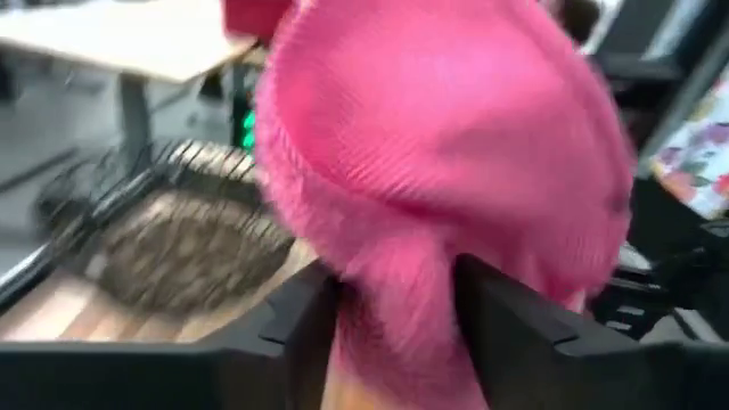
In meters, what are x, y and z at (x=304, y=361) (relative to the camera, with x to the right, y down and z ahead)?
(-0.012, 0.028, 0.068)

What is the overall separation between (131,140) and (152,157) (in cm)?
122.0

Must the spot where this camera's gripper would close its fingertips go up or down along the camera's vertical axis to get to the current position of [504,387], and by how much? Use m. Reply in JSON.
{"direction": "down", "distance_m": 0.019}

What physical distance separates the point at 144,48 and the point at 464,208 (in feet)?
5.484

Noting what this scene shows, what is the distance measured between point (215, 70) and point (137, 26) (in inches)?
22.54

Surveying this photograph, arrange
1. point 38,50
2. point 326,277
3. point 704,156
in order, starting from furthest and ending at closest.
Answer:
point 704,156, point 38,50, point 326,277

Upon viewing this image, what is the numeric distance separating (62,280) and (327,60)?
20.85 inches

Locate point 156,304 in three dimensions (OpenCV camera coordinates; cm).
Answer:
(-25.9, 11.8, 44.9)

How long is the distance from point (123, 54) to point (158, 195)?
96.7cm

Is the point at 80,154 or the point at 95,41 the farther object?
the point at 80,154

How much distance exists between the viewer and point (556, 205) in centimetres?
10.4

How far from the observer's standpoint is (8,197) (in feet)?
5.995

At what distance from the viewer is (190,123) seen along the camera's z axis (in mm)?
2906

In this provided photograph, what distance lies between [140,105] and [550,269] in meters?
1.815

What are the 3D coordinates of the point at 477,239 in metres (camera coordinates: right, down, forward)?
(0.031, 0.009, 0.102)

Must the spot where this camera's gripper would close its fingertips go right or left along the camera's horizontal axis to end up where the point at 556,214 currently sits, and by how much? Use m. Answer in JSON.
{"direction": "right", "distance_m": 0.044}

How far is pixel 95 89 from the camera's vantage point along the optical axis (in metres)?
3.046

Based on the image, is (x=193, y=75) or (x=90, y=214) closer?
(x=90, y=214)

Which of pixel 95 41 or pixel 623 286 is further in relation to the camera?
pixel 95 41

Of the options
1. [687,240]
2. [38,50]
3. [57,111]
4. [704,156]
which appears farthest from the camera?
[57,111]

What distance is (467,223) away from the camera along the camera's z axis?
9.8cm

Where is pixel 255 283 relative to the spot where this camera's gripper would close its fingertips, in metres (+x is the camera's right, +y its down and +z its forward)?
(-0.165, 0.085, 0.402)

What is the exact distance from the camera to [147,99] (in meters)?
1.566

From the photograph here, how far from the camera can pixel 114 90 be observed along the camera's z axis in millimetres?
3118

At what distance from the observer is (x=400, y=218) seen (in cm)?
9.4

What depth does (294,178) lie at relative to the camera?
0.298 feet

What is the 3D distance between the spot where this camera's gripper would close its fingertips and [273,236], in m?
0.514
